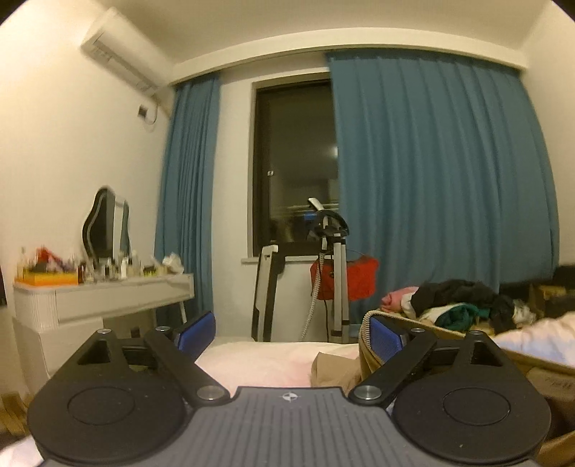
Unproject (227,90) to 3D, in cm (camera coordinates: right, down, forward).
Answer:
(-55.3, -137.5, 195.8)

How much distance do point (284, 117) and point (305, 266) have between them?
3.920 ft

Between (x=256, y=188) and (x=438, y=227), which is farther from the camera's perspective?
(x=256, y=188)

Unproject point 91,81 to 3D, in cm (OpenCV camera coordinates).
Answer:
(-128.3, -108.2, 108.7)

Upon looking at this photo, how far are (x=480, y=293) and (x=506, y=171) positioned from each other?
40.63 inches

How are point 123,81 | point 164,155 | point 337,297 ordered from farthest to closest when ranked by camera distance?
point 164,155, point 123,81, point 337,297

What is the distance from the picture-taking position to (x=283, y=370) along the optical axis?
0.510 meters

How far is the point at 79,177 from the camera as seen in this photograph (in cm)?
116.7

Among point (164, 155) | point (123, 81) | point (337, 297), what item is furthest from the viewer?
point (164, 155)

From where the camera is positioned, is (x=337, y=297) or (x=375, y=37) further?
(x=375, y=37)

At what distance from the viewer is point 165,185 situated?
190.4 centimetres

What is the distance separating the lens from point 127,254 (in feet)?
5.090

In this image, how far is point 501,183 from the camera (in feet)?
4.626

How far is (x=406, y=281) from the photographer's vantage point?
1556 mm

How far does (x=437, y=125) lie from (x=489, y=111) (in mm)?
534

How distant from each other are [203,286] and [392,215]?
136.3 cm

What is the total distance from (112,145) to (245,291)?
4.594 feet

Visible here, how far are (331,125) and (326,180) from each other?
0.455 metres

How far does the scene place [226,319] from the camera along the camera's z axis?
1.885 metres

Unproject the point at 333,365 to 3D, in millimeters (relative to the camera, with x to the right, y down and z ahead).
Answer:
(77, 212, 464)

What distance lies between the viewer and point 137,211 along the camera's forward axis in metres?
1.705

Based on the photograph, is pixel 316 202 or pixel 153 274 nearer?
pixel 316 202

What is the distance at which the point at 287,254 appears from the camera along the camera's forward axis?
72.09 inches
